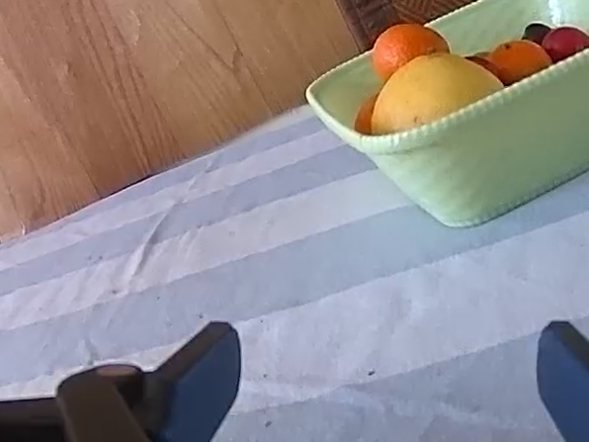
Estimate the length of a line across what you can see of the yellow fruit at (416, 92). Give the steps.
Physical size ≈ 5.0 cm
Edges: (373, 114), (477, 64)
Size in pixels = √((477 - 373)² + (114 - 64)²) = 115 px
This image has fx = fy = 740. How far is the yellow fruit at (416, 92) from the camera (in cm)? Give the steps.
Depth = focal length × physical size / size in pixels = 740 × 5.0 / 115 = 32.2 cm
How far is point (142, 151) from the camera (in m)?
0.626
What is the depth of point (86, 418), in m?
0.076
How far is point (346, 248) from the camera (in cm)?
33.4
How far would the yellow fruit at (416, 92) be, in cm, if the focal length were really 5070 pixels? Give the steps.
Depth = focal length × physical size / size in pixels = 5070 × 5.0 / 115 = 220.4 cm
